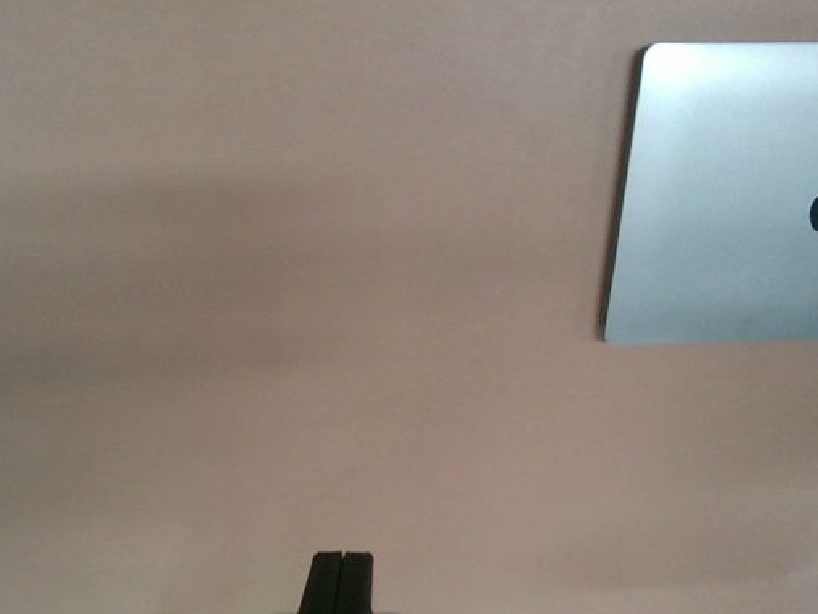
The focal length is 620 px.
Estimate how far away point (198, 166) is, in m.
0.414
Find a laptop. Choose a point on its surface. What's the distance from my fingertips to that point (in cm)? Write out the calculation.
Where the fingertips would meet: pixel (343, 588), depth ≈ 16.4 cm
Laptop: pixel (754, 237), depth ≈ 45.3 cm
Ahead = object depth - fingertip depth = 45.3 - 16.4 = 28.9 cm
Right of the fingertips ≈ 28.3 cm
Down from the fingertips ≈ -14.7 cm
Total distance = √(ahead² + right² + down²) = √(28.9² + 28.3² + (-14.7)²) = 43.0 cm
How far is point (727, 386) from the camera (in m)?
0.510
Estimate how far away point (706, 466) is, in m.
0.542
